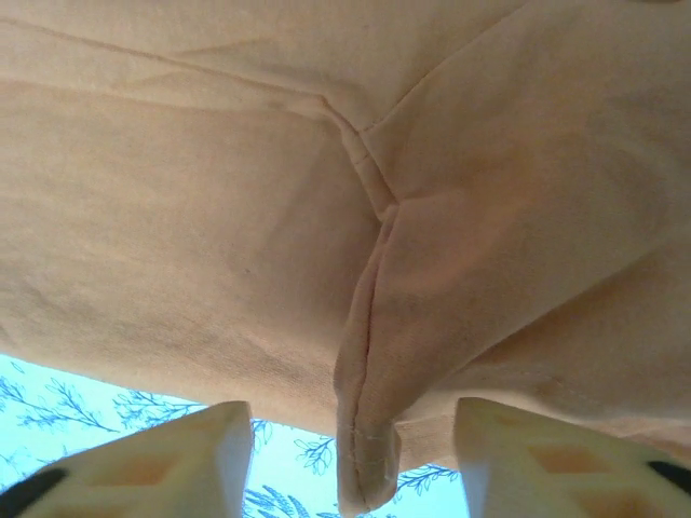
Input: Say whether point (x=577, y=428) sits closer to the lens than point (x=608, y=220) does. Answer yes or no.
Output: Yes.
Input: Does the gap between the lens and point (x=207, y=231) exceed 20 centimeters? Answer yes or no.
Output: No.
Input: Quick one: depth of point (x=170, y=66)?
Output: 11.3 centimeters.
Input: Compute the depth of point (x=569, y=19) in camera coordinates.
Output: 9.5 centimeters.
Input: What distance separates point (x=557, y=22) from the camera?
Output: 9.5 centimeters.
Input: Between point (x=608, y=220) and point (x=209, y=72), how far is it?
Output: 10.7 centimeters.
